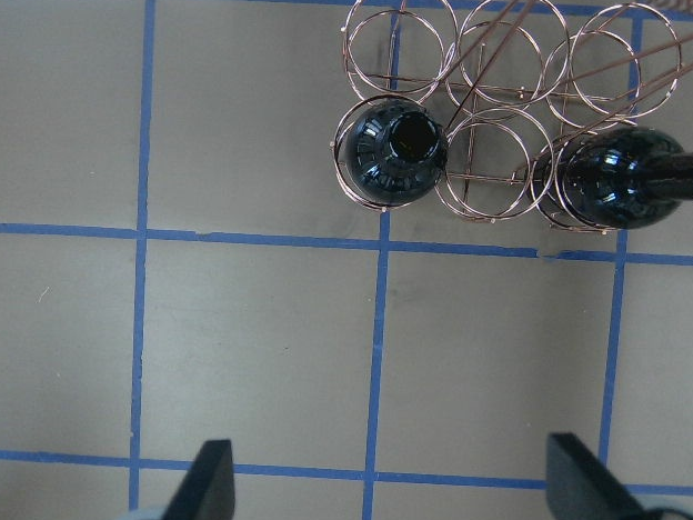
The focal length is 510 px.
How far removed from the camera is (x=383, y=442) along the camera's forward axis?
0.53 m

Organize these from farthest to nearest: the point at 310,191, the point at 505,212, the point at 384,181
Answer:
the point at 310,191 → the point at 505,212 → the point at 384,181

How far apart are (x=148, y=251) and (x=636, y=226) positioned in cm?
43.7

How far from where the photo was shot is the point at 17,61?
51.2 cm

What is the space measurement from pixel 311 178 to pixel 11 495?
18.17 inches

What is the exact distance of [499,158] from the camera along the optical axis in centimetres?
50.9

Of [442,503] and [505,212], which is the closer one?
[505,212]

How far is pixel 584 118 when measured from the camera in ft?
1.66

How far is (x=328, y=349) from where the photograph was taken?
0.53m

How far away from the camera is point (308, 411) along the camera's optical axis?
532 mm

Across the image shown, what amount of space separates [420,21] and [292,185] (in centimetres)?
20.5

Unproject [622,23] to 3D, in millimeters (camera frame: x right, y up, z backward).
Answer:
(273, 234, -501)

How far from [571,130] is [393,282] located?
23.3 cm

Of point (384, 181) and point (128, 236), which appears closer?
point (384, 181)

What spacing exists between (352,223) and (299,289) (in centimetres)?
8.6

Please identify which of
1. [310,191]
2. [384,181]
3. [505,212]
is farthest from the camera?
[310,191]

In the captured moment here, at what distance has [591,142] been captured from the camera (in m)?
0.37

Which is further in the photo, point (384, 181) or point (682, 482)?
point (682, 482)

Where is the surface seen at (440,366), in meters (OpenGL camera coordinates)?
(0.096, -0.109, -0.526)

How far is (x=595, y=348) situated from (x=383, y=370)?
0.714 feet

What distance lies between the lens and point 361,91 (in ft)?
1.67

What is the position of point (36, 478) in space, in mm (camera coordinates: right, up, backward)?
(-327, -230, -543)

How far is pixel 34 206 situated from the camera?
0.52 m
